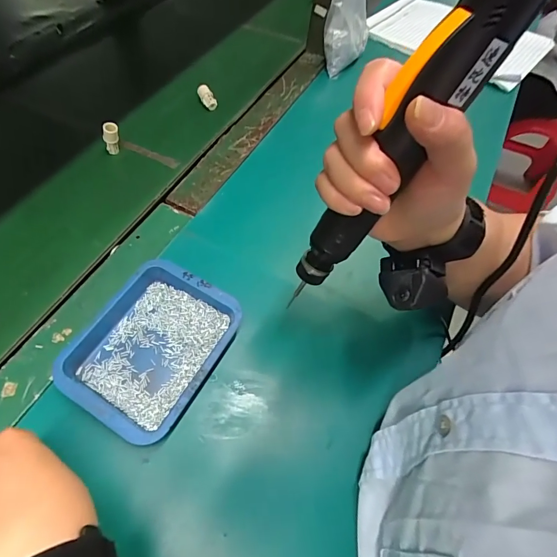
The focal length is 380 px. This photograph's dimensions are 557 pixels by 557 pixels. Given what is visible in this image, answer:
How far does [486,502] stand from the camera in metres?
0.186

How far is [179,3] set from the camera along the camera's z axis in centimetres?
73.6

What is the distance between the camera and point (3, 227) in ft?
1.236

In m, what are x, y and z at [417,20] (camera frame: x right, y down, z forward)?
(0.261, -0.503, 0.787)

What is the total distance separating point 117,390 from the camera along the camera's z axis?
1.059 feet

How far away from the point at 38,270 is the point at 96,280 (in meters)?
0.072

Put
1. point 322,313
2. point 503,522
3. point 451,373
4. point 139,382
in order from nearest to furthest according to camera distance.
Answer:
point 503,522 → point 451,373 → point 139,382 → point 322,313

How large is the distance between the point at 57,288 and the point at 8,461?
242 millimetres

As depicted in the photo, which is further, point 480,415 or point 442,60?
point 480,415

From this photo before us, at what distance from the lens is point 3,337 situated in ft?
1.128

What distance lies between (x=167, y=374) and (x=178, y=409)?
4.3 centimetres

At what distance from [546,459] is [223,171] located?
1.403ft

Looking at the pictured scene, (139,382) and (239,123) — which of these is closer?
(139,382)

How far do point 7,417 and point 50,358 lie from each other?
60 millimetres

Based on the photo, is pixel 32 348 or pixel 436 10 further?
pixel 436 10

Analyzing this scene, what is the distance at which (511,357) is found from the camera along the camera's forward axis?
0.763ft

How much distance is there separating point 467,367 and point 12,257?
42.7 centimetres

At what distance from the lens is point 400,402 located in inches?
12.61

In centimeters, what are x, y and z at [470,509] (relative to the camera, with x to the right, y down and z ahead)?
(8.7, 10.8, 19.0)

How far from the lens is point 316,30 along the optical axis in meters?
0.649

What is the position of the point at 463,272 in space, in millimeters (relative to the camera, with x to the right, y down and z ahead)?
(148, -4, 338)

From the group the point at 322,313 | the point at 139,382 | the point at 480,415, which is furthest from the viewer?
the point at 322,313

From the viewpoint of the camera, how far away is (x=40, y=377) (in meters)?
0.318
